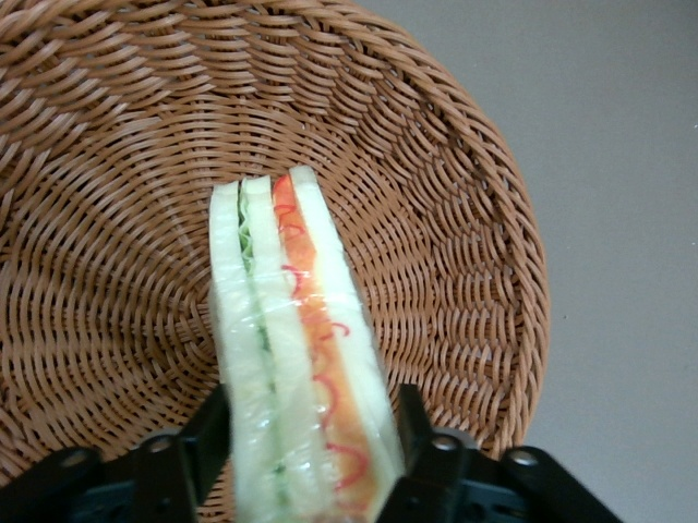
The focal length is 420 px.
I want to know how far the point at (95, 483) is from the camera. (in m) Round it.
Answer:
0.10
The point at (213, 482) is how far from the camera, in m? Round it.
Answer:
0.13
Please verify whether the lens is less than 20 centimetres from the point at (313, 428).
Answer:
yes
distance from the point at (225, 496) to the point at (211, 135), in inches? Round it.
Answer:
7
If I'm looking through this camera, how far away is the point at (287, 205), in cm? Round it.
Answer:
16
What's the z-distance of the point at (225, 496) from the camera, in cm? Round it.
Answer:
22
